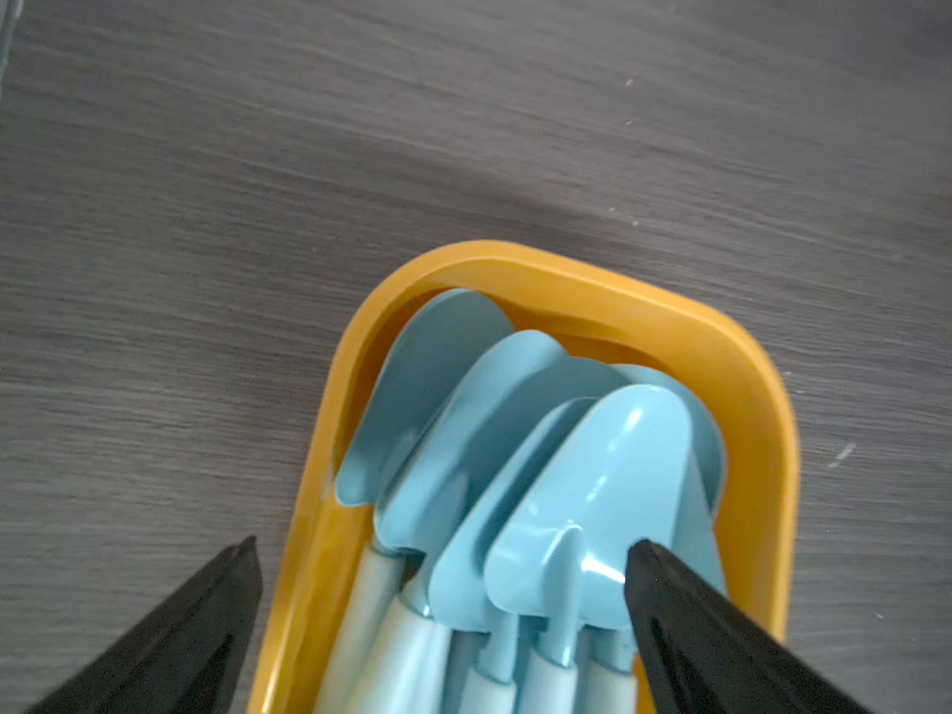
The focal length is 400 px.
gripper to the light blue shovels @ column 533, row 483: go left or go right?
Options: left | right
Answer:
right
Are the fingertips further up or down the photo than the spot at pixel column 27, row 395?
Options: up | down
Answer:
down
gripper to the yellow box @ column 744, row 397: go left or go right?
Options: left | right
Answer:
right
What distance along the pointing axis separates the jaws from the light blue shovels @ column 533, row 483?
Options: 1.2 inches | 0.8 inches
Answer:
1.2 inches
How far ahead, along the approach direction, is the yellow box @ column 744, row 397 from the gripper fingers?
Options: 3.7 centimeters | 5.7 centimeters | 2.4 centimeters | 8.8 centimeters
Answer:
5.7 centimeters
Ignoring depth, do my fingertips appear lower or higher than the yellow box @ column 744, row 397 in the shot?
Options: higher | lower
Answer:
lower
